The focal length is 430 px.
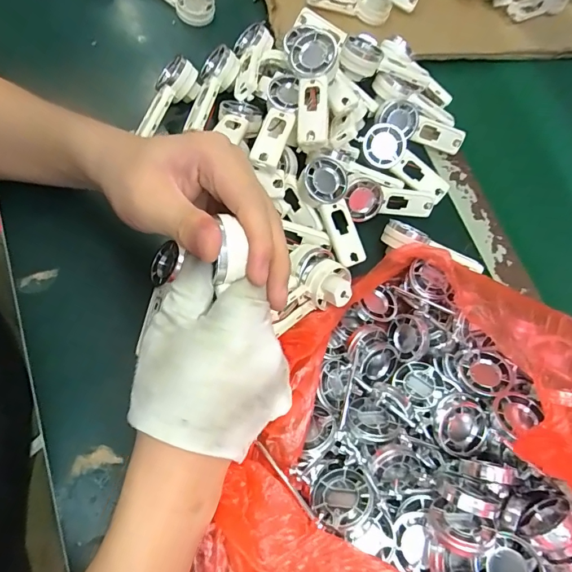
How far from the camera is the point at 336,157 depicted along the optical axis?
0.379 metres

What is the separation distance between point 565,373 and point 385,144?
24.3 centimetres

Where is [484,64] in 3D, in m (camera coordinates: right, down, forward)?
(0.237, -0.264, 0.512)

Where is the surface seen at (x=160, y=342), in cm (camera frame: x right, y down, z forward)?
(-6.7, 3.0, 22.9)

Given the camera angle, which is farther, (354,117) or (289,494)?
(354,117)

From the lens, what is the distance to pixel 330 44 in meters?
0.357

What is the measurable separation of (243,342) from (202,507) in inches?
3.70

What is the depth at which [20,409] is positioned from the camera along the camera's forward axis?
42.0cm

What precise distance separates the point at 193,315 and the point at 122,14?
41.9 centimetres

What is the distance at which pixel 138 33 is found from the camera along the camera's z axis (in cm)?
48.4

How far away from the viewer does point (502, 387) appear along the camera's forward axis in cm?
32.1

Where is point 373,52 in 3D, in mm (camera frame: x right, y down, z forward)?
(85, -226, 416)

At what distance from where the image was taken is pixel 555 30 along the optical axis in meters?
0.531

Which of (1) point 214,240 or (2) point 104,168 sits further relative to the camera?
(2) point 104,168

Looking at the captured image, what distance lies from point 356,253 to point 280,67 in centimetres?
19.6

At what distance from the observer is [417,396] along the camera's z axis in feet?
1.074

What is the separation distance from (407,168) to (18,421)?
1.465 feet

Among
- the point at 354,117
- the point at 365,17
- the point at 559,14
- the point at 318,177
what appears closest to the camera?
the point at 318,177

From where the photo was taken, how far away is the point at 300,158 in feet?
1.269

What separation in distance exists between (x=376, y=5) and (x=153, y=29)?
24.6 cm

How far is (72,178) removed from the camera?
29.6 cm

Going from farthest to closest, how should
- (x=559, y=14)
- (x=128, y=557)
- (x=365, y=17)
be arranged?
1. (x=559, y=14)
2. (x=365, y=17)
3. (x=128, y=557)

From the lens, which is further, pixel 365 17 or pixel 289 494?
pixel 365 17
